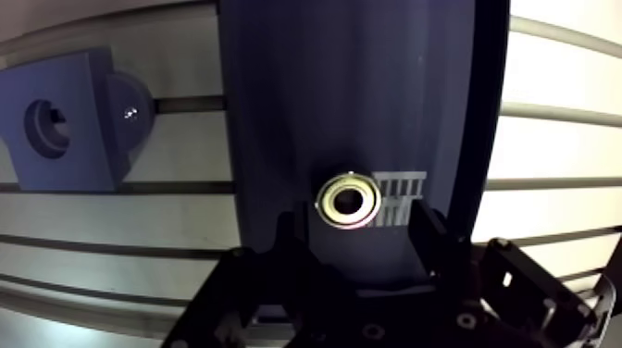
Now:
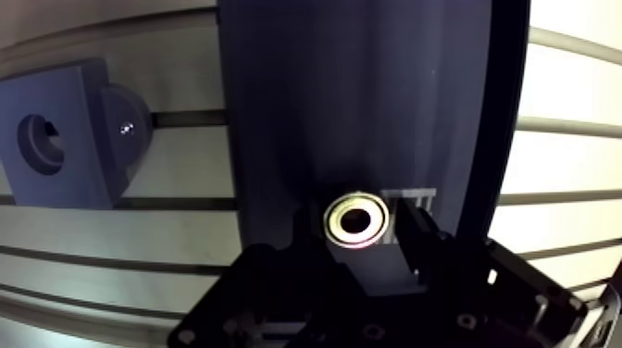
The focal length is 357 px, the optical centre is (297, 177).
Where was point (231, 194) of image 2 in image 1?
[229, 178]
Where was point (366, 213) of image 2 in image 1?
[359, 194]
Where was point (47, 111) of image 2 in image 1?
[54, 96]
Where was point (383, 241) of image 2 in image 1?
[376, 223]
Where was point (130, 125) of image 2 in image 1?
[134, 110]
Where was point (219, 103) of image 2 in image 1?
[219, 89]
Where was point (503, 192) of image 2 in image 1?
[490, 177]
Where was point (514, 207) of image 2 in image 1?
[501, 192]
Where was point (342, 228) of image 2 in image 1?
[335, 208]
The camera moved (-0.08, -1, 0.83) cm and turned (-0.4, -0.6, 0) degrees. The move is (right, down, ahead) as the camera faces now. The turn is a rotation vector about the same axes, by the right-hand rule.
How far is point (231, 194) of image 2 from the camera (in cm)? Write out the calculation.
Same point in image 1: (229, 178)
Lens distortion: small
Without the rotation = (229, 178) rotated by (0.4, 0.6, 0) degrees = (233, 176)
Disparity in y = 176 − 194 = -18 px
Pixels from centre = 176 − 177 = -1 px
Depth = (focal length × move down − pixels from centre × move ahead) / disparity = (357 × (-1) − (-1) × 0.83) / (-18) = (-357 − (-0.83)) / (-18) = -356.17 / (-18) = 19.8 cm
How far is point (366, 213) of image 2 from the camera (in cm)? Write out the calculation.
Same point in image 1: (359, 194)
Lens distortion: small
Without the rotation = (359, 194) rotated by (0.4, 0.6, 0) degrees = (363, 192)
Disparity in y = 192 − 213 = -21 px
Pixels from centre = 192 − 177 = 15 px
Depth = (focal length × move down − pixels from centre × move ahead) / disparity = (357 × (-1) − 15 × 0.83) / (-21) = (-357 − 12.45) / (-21) = -369.45 / (-21) = 17.6 cm
